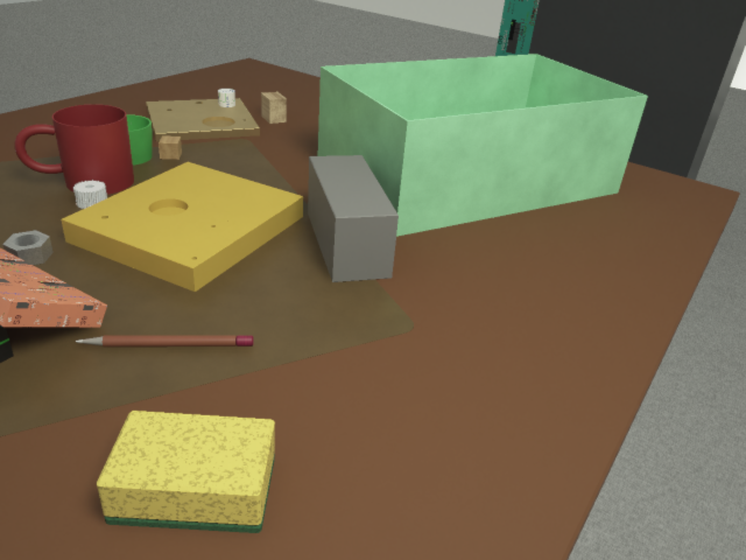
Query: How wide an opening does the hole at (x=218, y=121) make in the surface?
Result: 1.7in
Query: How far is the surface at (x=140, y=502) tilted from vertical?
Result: 0 degrees
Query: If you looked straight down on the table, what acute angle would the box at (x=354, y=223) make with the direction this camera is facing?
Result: 17 degrees
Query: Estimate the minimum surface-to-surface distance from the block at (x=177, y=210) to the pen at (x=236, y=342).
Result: 2.7in
